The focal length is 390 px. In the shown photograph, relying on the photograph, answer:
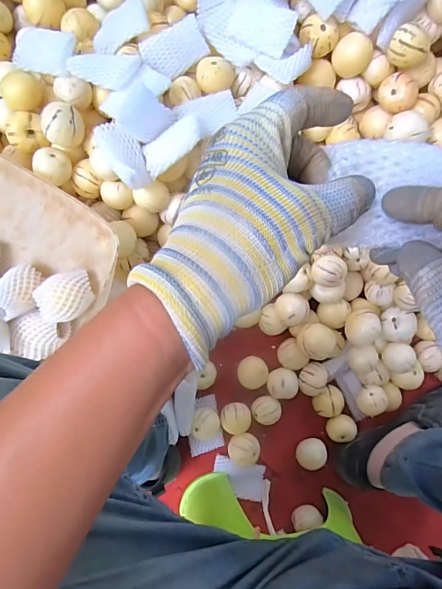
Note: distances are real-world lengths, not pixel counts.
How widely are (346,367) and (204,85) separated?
0.484 meters

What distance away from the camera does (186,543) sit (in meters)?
0.296

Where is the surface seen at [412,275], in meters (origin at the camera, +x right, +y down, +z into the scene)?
(0.101, -0.010, 0.208)

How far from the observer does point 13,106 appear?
0.547m

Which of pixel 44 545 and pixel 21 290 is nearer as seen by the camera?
pixel 44 545

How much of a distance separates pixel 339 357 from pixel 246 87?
445mm

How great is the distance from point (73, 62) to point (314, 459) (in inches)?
27.06

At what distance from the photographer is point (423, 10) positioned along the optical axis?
0.543 metres

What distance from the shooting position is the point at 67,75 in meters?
0.523

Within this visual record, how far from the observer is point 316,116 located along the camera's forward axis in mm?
212

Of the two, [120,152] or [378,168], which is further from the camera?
[120,152]

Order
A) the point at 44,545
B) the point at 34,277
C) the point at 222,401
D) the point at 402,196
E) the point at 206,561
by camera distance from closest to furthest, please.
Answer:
the point at 44,545, the point at 402,196, the point at 206,561, the point at 34,277, the point at 222,401

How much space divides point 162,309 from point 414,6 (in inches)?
23.78

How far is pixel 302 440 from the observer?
66.3cm

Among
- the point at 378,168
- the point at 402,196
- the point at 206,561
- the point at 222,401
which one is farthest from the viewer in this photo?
the point at 222,401

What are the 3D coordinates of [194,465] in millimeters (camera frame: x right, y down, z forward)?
(-44, 284, 653)

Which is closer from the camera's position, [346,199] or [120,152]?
[346,199]

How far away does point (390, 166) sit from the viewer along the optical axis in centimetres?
21.0

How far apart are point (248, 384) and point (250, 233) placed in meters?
0.512

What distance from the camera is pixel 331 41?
1.778ft

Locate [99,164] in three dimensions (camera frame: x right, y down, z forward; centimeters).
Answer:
(-16.0, -17.2, 51.8)

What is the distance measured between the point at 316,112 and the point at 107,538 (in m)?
0.283

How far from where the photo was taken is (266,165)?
0.179m
